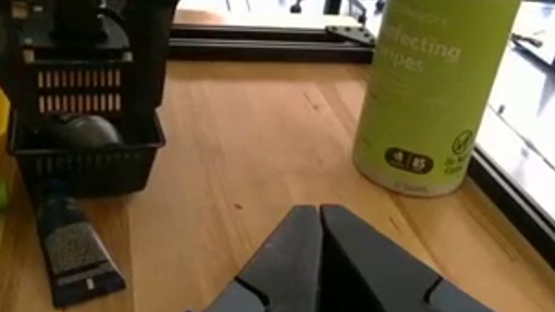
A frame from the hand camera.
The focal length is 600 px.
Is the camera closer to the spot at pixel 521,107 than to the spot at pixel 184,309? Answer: No.
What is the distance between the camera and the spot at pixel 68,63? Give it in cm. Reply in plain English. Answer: About 36.6 centimetres from the camera.
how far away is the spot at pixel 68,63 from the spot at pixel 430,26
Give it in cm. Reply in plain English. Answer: ~26.5 centimetres
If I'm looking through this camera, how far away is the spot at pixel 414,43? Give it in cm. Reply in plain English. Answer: That's 46.3 centimetres.
